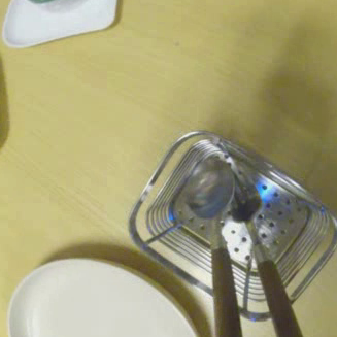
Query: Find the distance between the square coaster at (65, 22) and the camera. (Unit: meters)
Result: 0.320 m
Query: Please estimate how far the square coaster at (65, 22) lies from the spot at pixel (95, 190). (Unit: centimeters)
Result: 21.5 cm
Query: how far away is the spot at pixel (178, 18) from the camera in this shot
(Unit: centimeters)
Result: 29.0 cm
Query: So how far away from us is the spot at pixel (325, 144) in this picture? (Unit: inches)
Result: 9.5 in
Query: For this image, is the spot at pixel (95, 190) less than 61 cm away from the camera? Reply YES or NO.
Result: YES
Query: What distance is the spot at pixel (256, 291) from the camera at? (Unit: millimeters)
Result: 241 mm
